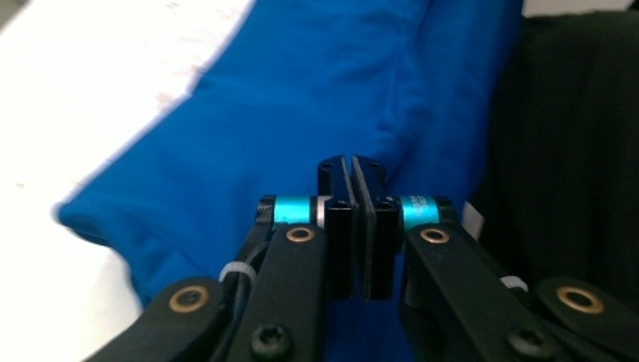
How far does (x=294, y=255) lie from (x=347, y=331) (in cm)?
4.4

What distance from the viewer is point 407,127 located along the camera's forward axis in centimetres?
13.1

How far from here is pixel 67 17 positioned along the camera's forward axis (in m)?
0.363

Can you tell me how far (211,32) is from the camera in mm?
253

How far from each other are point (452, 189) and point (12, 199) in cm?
28.7

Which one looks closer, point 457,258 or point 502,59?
point 457,258

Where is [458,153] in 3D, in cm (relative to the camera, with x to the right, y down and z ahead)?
(5.5, -1.1, 12.9)

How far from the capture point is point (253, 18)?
0.216 metres

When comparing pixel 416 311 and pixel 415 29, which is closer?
pixel 416 311

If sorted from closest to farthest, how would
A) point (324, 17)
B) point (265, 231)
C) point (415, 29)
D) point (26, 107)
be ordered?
point (265, 231) → point (415, 29) → point (324, 17) → point (26, 107)

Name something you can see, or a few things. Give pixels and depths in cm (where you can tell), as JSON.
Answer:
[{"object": "blue cloth", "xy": [264, 113], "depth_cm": 18.0}, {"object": "person", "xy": [573, 151]}]

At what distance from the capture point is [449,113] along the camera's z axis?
0.139m

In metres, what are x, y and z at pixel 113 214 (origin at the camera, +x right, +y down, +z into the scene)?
(-0.095, 0.015, 0.149)

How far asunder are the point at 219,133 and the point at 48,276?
0.415ft

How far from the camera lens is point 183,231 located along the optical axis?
14.8cm

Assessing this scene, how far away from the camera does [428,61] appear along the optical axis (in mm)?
164

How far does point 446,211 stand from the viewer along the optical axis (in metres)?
0.086

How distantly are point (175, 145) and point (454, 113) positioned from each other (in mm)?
141
